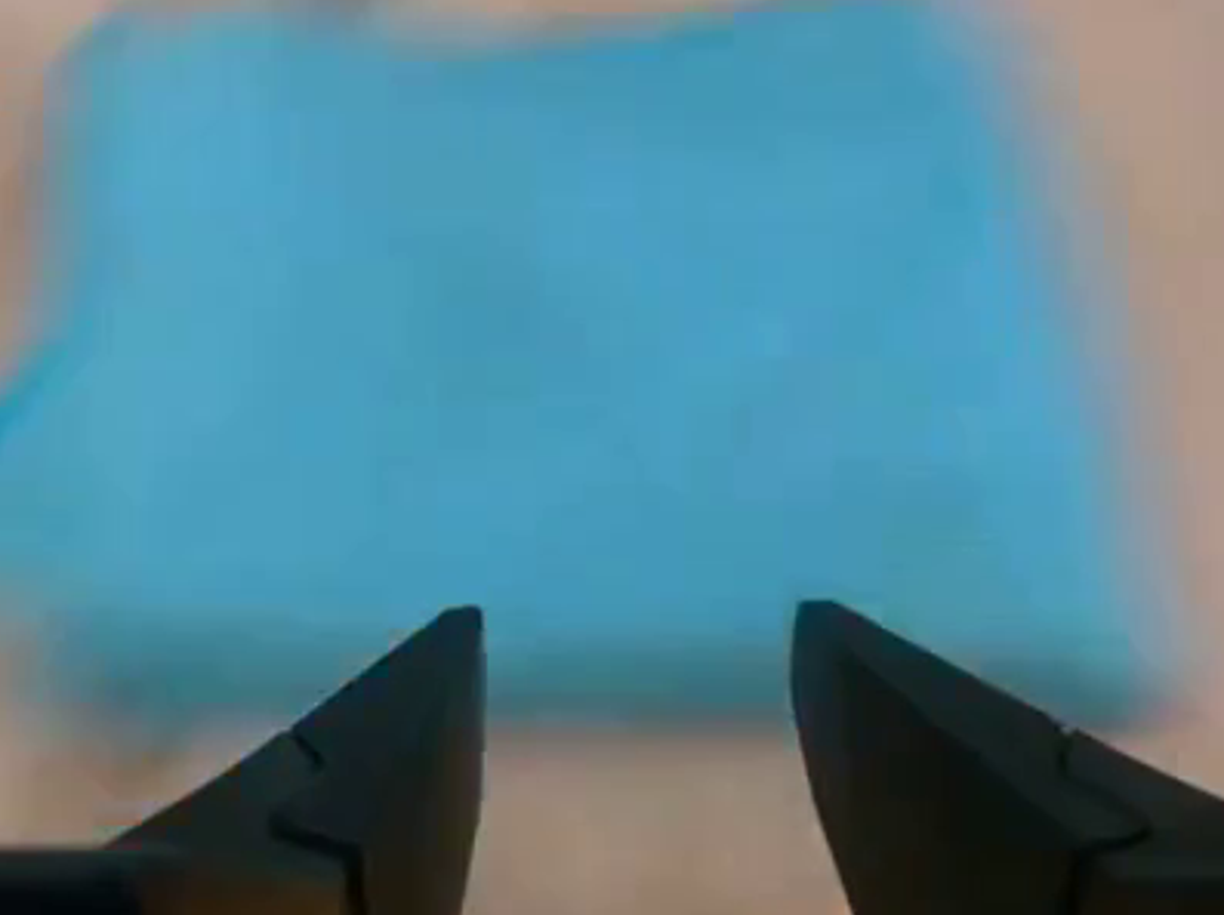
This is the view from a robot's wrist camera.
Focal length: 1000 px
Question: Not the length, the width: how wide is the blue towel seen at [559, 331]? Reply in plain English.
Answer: 0.211 m or so.

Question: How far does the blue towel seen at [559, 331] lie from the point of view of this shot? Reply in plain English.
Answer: Maybe 0.200 m.

